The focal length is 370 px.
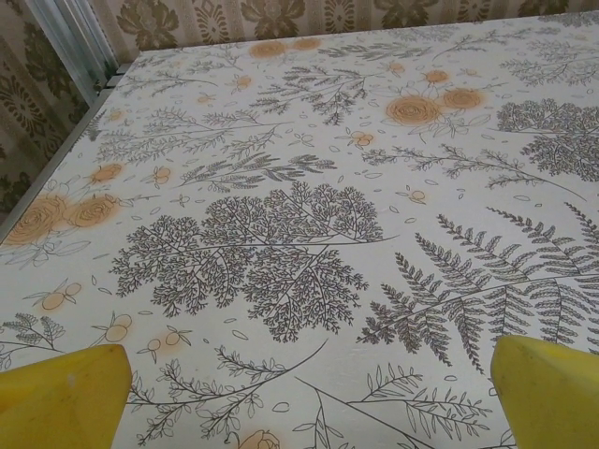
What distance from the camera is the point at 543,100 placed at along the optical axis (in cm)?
27.2

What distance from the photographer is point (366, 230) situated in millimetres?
209

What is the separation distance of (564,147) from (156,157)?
286 millimetres

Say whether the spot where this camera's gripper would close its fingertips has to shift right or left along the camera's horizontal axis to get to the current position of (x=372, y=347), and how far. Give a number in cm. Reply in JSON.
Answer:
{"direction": "right", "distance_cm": 3.0}

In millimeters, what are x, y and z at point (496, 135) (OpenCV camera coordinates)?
(135, -63, 252)

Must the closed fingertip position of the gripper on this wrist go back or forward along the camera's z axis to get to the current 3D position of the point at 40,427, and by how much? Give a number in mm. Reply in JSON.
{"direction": "back", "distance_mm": 28}

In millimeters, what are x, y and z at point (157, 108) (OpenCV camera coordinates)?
(-130, -104, 324)

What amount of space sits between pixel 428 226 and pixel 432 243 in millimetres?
12

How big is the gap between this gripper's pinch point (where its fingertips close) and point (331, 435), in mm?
70

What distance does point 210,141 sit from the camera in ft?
0.926

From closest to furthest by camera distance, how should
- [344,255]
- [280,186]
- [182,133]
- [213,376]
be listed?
[213,376], [344,255], [280,186], [182,133]

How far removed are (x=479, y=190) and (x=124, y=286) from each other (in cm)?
21.4

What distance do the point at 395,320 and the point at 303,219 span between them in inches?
3.17

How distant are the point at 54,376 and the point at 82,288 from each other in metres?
0.148

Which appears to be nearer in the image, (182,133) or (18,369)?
(18,369)

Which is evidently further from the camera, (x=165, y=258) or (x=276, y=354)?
(x=165, y=258)

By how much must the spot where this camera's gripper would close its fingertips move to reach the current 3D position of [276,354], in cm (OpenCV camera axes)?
(-1.4, 2.5, 7.3)

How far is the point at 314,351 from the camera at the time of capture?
0.545 ft

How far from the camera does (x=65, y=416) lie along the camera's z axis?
7.1cm

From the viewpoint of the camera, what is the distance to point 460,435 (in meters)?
0.139

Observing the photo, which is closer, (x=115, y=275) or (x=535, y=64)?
(x=115, y=275)

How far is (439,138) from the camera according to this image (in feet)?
0.838

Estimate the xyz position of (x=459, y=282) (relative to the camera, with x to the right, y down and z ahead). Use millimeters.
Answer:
(78, 28, 181)

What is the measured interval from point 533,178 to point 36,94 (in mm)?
439

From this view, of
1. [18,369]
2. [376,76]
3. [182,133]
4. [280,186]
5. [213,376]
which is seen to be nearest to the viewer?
[18,369]

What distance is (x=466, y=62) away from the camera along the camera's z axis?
0.320 metres

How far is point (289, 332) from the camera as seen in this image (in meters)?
0.173
